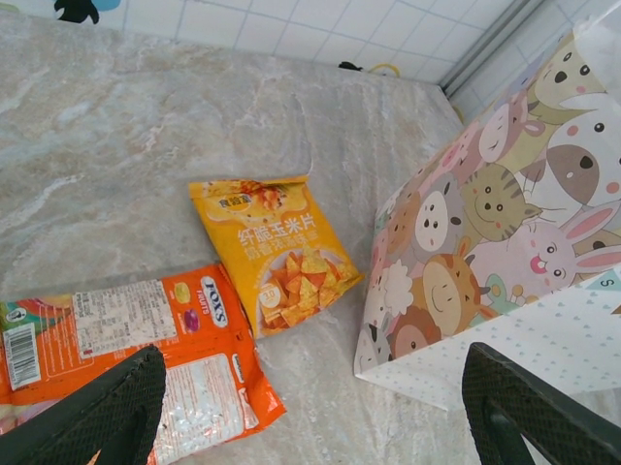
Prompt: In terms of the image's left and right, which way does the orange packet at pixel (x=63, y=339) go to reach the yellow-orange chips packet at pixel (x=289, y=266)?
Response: right

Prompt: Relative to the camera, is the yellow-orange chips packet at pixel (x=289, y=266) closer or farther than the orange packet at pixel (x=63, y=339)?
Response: farther

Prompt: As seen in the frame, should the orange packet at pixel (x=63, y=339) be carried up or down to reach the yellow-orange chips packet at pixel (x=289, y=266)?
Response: up

